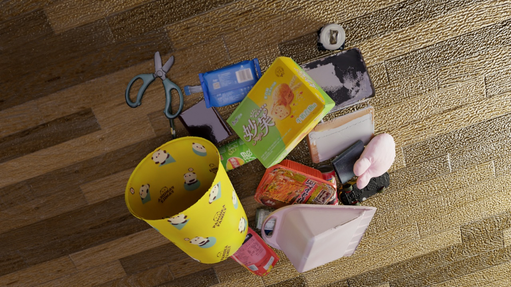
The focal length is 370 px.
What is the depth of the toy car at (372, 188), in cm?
103.0
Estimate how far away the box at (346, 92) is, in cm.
91.0
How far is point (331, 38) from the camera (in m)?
0.884
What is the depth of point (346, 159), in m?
0.975
